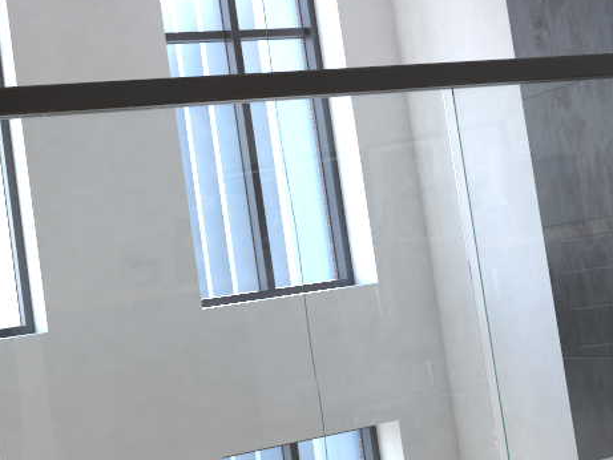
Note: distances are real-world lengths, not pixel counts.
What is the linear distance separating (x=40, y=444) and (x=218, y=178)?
578 mm

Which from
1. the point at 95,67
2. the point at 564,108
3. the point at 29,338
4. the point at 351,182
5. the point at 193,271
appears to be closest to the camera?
the point at 29,338

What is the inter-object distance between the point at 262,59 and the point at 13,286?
6564 mm

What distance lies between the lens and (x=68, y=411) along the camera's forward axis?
2061mm

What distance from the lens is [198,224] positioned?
7.20ft

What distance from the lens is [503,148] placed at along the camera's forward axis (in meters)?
2.51

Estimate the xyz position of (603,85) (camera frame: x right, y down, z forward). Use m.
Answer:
(0.67, -0.33, 2.64)

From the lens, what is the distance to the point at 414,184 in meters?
2.40

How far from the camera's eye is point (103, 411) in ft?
6.85

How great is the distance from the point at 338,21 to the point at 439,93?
592 centimetres

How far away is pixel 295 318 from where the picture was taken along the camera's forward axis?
226cm

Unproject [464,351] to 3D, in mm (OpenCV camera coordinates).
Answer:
(324, 248, 2417)

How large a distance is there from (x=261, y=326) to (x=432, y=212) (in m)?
0.45

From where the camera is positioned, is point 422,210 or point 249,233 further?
point 422,210

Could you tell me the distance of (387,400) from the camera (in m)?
2.33

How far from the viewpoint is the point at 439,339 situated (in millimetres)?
2393

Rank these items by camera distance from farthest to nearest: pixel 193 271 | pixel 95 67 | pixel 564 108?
pixel 95 67 → pixel 564 108 → pixel 193 271

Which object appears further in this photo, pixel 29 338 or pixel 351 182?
pixel 351 182

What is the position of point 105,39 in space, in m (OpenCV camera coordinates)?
(-1.28, -1.22, 7.49)

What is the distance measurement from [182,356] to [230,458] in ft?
0.68

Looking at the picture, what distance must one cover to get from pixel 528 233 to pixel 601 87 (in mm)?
399

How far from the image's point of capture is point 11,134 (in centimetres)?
206

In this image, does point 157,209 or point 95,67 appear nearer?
point 157,209
